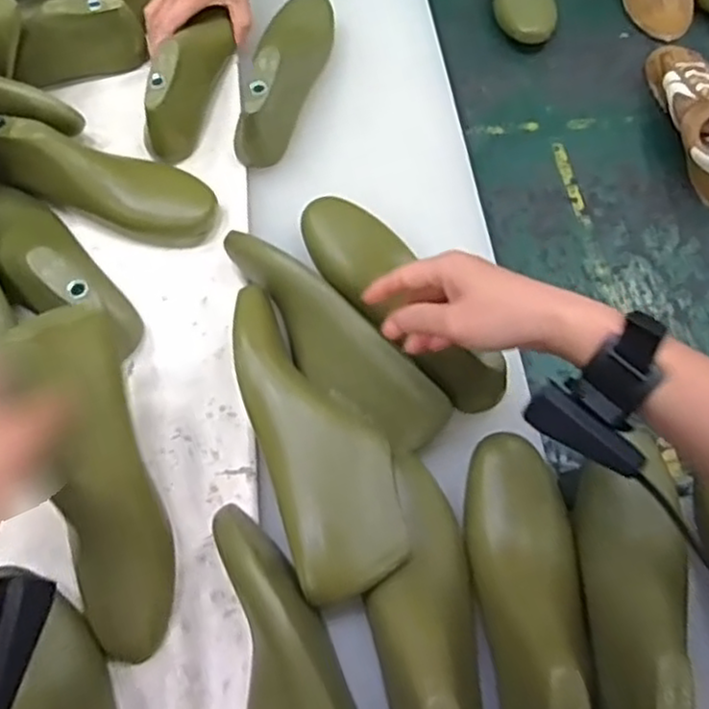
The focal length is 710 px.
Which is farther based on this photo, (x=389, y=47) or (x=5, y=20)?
(x=389, y=47)

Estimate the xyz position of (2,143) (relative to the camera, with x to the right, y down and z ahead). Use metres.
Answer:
(-0.320, -0.193, 0.619)

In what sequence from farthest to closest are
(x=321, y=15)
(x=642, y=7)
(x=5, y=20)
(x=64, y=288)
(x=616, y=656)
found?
(x=642, y=7), (x=321, y=15), (x=5, y=20), (x=64, y=288), (x=616, y=656)

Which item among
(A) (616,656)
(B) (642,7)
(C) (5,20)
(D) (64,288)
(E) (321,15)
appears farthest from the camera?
(B) (642,7)

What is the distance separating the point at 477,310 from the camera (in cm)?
42.9

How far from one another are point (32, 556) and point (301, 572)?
20.3cm

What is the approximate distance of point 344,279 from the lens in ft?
2.05

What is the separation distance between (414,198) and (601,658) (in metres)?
0.39

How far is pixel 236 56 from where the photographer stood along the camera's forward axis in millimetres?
742

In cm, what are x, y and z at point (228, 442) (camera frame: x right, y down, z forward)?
(-10.1, 6.4, 59.0)

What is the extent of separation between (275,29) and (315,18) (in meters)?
0.05

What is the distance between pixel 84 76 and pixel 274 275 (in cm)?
35.5

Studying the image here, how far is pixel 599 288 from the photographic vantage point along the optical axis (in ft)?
2.31

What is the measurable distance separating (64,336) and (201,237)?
214 mm

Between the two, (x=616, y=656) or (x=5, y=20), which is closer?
(x=616, y=656)

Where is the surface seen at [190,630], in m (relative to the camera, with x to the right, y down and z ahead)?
(-0.115, 0.186, 0.547)

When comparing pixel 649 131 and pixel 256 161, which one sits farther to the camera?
pixel 649 131

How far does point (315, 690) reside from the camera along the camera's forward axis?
0.47 meters

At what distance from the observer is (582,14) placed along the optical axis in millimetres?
856

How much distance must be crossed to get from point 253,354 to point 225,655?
0.21 metres

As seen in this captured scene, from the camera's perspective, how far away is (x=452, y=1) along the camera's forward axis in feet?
2.81

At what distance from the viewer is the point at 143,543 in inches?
20.18

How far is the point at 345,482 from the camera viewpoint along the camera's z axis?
1.722 feet
